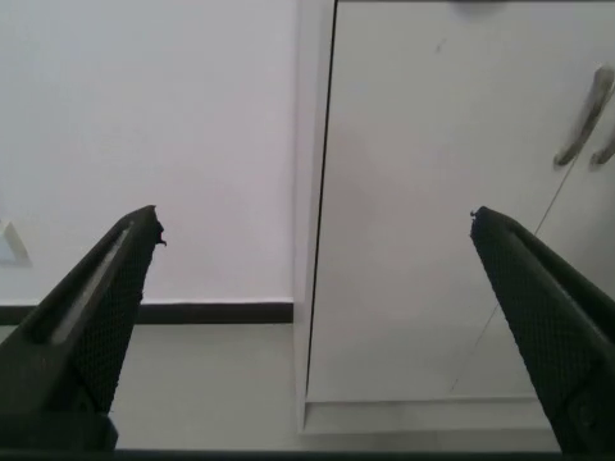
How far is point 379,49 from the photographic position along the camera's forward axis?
342mm

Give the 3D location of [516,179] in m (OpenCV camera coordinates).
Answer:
(0.219, -0.053, 0.450)

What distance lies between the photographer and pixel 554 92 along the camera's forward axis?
1.277 ft

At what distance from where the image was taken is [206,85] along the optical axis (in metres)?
0.642

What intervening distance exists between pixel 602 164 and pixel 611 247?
0.142m

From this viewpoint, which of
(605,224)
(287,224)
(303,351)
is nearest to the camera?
(605,224)

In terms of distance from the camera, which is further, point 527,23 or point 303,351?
point 303,351

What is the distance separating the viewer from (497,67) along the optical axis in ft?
1.200

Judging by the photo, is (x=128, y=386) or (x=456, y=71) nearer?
(x=456, y=71)

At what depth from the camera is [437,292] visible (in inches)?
22.23

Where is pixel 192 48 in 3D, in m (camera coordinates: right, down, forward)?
(-0.171, -0.270, 0.607)

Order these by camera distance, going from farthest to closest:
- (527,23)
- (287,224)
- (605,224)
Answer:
1. (287,224)
2. (605,224)
3. (527,23)

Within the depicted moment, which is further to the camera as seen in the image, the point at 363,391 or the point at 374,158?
the point at 363,391

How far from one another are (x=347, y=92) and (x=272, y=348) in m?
0.725

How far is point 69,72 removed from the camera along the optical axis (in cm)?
60.8

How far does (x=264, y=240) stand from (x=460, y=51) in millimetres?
563

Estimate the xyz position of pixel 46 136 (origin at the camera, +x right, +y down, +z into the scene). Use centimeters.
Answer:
(-43.5, -15.7, 66.5)

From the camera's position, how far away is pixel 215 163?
28.56 inches

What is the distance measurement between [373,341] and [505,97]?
38.6 centimetres

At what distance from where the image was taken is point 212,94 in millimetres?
651

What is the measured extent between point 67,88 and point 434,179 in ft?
1.847

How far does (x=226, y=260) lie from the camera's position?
34.39 inches

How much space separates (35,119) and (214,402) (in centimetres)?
64.0
